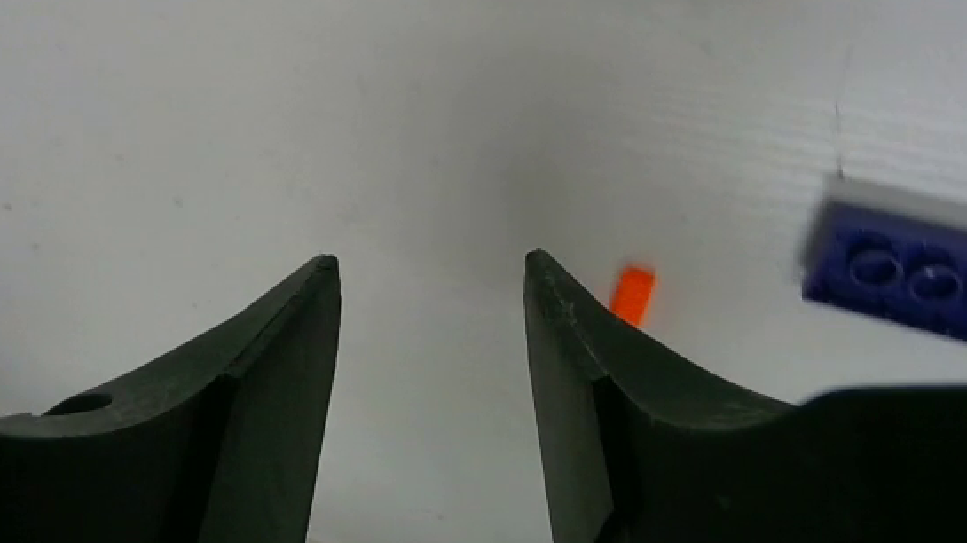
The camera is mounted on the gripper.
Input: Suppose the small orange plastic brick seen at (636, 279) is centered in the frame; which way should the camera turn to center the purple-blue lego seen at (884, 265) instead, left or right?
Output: right
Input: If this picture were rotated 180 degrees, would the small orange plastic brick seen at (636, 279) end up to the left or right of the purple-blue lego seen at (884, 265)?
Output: right
